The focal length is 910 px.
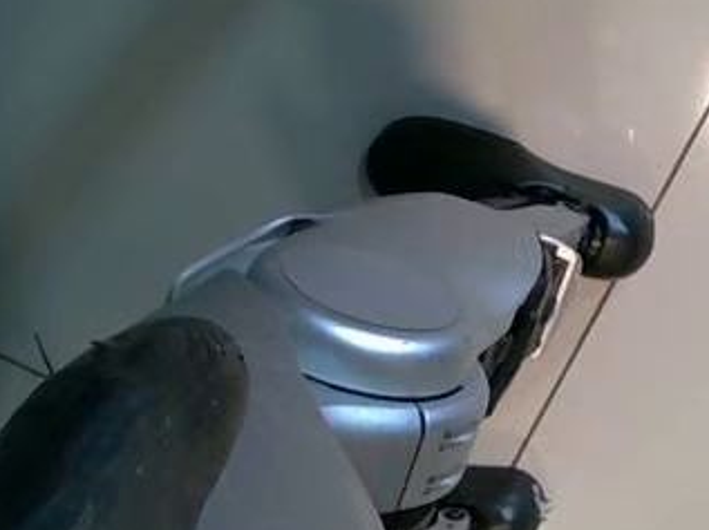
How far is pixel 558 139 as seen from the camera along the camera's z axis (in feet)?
1.86

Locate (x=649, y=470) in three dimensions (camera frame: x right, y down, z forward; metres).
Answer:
(0.214, 0.149, 0.639)

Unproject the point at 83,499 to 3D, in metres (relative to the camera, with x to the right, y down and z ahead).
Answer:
(-0.020, 0.017, 0.069)

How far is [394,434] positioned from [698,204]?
387 millimetres

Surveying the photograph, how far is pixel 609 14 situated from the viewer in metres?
0.54

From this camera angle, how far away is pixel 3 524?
6.5 cm

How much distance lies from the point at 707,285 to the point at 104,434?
1.889 feet

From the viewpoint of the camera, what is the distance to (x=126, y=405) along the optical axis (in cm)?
7.8

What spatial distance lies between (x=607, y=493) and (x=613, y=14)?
1.126 feet

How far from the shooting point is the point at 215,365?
9.6cm

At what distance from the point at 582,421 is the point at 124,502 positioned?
0.60m

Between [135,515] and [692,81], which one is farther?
[692,81]

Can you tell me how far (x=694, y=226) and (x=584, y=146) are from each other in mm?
95

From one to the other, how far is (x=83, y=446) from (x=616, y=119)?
528mm

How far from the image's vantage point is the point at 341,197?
1.983ft

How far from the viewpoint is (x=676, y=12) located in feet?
1.74

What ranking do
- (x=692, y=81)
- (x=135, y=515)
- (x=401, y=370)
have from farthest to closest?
(x=692, y=81), (x=401, y=370), (x=135, y=515)

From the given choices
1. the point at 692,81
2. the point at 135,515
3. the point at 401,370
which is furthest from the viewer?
the point at 692,81

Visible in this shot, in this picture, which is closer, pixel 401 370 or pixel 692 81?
pixel 401 370

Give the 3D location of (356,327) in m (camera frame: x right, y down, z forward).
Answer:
(0.001, 0.018, 0.266)

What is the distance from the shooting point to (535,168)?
566 mm

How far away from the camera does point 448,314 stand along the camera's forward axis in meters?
0.29
